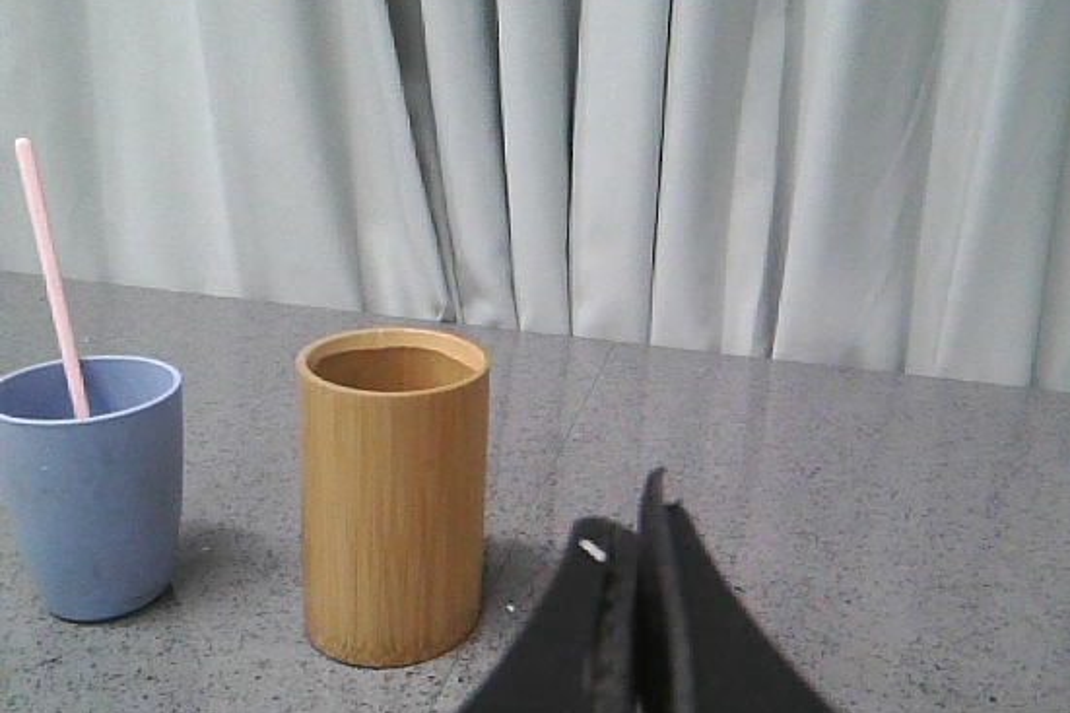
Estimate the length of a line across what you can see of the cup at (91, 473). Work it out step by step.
Actual size: about 12.0 cm
Opposite edges: (91, 358), (91, 620)
Apparent size = 620 - 358 = 262 px
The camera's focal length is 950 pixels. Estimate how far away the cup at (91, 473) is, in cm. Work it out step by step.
Distance = focal length * actual size / apparent size = 950 * 12.0 / 262 = 43.5 cm
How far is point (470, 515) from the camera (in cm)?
42.3
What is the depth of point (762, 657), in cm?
8.1
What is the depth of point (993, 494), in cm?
61.6
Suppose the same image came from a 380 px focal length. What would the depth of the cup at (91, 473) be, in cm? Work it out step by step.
Distance = focal length * actual size / apparent size = 380 * 12.0 / 262 = 17.4 cm
